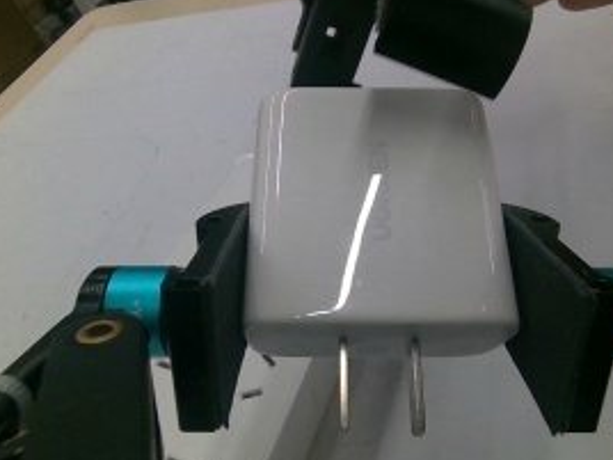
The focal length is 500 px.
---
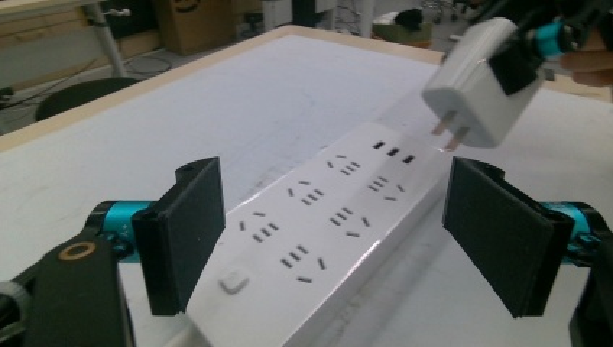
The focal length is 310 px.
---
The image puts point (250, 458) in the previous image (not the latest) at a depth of 158 millimeters.
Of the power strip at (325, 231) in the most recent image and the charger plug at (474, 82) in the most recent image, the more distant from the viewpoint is the power strip.
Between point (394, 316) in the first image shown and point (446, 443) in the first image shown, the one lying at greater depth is point (446, 443) in the first image shown.
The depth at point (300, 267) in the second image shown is 173 millimeters.
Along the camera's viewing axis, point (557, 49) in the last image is 144 millimeters out.
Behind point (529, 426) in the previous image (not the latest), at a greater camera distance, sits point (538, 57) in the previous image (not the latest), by 137 millimeters.
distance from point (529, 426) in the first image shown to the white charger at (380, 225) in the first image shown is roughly 130 millimeters
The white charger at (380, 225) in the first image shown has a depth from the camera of 80 millimeters.
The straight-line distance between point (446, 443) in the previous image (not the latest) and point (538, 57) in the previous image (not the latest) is 245 millimeters.
